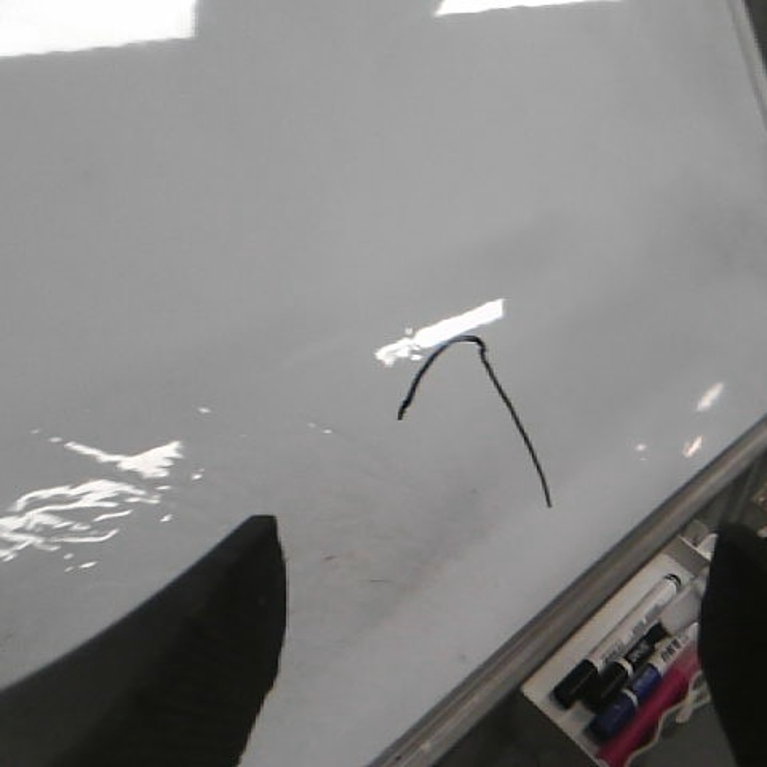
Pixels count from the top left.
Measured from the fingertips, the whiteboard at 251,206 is 23.4 cm away.
